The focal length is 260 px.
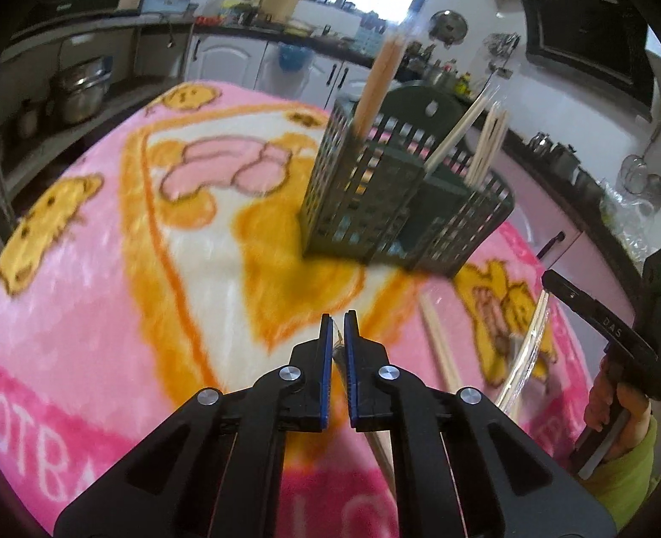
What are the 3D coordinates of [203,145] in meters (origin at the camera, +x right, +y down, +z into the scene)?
(-0.164, -0.157, 0.281)

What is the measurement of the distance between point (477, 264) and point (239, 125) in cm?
40.1

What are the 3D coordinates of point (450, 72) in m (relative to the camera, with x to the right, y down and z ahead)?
(0.754, -1.223, 1.170)

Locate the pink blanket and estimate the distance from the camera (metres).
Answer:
[122, 288], 0.138 metres

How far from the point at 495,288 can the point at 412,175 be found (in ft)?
0.716

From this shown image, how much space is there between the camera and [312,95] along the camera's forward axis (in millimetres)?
1172

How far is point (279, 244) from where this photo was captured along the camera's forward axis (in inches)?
8.48

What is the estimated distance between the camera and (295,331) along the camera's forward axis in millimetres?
170

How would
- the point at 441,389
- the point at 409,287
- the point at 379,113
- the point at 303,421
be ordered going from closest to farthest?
the point at 303,421
the point at 441,389
the point at 379,113
the point at 409,287

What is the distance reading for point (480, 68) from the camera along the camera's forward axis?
4.025 feet

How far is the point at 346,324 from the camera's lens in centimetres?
11.1

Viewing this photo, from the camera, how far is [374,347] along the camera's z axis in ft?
0.311

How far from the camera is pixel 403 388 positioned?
0.229 ft

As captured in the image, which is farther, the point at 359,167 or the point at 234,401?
the point at 359,167

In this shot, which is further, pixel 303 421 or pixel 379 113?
pixel 379 113

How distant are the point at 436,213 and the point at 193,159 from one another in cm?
26.6

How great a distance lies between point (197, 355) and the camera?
0.443 ft

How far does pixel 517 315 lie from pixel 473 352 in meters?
0.133

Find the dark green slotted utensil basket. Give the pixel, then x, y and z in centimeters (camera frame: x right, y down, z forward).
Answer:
(377, 212), at (3.6, -4.3, 19.4)

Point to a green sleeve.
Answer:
(629, 481)
